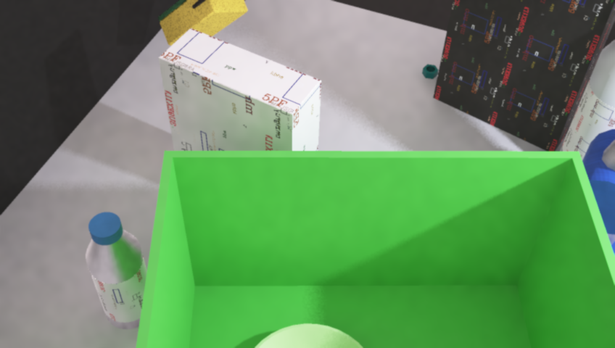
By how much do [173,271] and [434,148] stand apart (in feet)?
1.443

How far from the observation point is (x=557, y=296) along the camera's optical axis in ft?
2.359

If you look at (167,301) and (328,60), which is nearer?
(167,301)

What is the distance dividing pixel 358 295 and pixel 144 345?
1.096 ft

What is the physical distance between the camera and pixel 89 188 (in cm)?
92.8

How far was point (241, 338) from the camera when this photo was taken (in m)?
0.795

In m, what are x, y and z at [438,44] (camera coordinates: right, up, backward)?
(0.197, 0.195, -1.124)

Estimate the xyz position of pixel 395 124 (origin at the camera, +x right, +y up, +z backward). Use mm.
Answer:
(120, 68, -1013)

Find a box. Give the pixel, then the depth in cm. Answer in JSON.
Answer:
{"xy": [236, 98], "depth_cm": 77.0}

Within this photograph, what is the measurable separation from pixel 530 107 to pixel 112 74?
22.35 inches

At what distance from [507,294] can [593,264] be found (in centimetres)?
21.3

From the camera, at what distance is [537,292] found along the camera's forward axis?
77.5cm

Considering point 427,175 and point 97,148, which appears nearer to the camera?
point 427,175

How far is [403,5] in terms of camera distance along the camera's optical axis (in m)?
2.317

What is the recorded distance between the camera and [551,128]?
95.7cm

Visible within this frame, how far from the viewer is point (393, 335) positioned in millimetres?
802

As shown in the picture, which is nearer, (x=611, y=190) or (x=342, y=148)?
(x=611, y=190)

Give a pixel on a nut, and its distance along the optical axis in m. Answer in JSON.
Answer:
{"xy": [431, 72], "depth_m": 1.067}

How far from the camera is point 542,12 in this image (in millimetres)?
858
